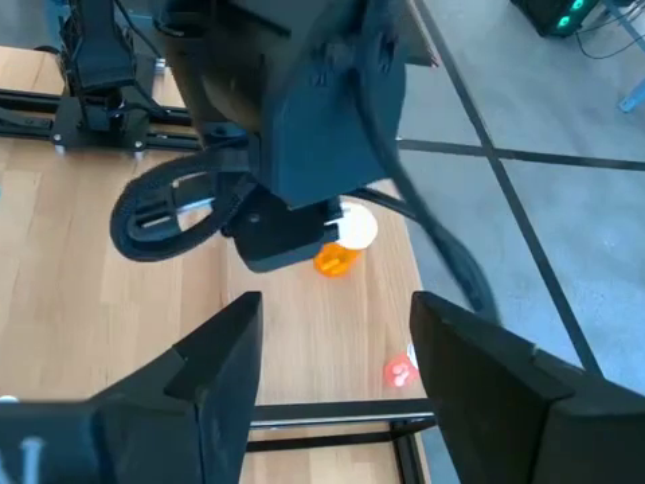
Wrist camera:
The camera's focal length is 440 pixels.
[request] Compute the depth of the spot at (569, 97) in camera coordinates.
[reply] 2.88 m
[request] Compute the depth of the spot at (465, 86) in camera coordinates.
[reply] 2.61 m
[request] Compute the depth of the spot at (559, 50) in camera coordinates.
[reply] 3.23 m
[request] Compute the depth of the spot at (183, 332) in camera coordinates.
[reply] 0.50 m
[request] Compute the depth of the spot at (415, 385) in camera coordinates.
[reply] 0.38 m
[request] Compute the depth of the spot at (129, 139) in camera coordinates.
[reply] 0.59 m
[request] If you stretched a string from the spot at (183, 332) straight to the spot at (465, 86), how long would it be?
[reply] 2.55 m
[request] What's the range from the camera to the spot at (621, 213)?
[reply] 2.32 m
